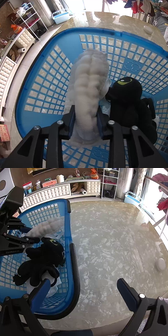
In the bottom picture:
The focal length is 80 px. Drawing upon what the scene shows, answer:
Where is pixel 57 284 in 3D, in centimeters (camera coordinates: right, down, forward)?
(-6.7, 8.1, 17.8)

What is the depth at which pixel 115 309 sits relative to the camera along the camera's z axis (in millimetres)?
160

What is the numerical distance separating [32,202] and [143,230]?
5.864ft

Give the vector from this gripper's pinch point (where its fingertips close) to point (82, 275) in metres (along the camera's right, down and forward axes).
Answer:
(-0.006, 0.022, 0.086)

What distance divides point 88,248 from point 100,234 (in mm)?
76

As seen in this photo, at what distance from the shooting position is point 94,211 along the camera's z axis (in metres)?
0.36

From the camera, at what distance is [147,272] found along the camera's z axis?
203mm

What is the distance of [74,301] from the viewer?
71 mm

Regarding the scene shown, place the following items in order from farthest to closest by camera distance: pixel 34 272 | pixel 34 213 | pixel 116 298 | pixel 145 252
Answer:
pixel 145 252 > pixel 34 213 > pixel 116 298 > pixel 34 272

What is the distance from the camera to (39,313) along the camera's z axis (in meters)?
0.06

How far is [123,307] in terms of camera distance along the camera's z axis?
0.16 m

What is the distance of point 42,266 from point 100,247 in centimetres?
18.2

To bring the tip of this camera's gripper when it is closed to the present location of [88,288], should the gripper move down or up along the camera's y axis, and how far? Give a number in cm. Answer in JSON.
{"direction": "down", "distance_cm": 5.3}

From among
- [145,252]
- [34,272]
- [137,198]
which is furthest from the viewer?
[137,198]

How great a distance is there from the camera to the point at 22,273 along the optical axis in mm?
125

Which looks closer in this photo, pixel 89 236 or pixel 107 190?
pixel 89 236

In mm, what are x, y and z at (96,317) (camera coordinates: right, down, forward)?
(32, 169, 153)

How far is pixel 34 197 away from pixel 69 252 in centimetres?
169.2

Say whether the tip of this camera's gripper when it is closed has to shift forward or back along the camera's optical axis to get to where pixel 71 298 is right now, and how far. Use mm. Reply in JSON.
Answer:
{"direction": "back", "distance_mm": 55}

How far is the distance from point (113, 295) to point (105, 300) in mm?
28

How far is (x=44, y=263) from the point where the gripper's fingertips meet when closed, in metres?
0.09

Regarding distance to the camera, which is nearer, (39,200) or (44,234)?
(44,234)

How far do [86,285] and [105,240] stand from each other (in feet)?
0.53

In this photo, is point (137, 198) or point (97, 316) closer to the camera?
point (97, 316)

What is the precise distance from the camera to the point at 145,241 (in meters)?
0.27

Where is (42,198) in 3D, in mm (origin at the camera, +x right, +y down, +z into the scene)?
(-807, -1044, 1131)

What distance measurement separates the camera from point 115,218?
33.4cm
